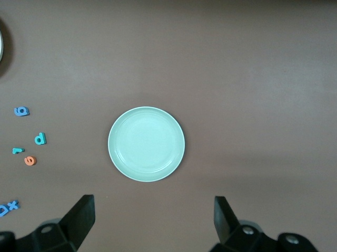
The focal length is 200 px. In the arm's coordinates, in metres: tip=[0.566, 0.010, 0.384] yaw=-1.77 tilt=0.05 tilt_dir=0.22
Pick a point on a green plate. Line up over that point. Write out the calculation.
Green plate: at (146, 144)
Where the gripper would land: (167, 138)
Error right in the picture ≈ -0.056 m
Error up in the picture ≈ -0.014 m
Picture right, in the arm's axes = (cos(yaw), sin(yaw)) = (cos(-1.77), sin(-1.77)) = (-0.198, -0.980)
Picture up, in the arm's axes = (-sin(yaw), cos(yaw)) = (0.980, -0.198)
Move = error right · picture right + error up · picture up = -0.056 · (-0.198, -0.980) + (-0.014) · (0.980, -0.198) = (-0.003, 0.058) m
Target = tip + move = (0.566, 0.010) + (-0.003, 0.058) = (0.563, 0.068) m
Length of the move = √((-0.003)² + 0.058²) = 0.058 m
Lined up before moving (within 0.02 m)? 0.058 ≥ 0.02, so no
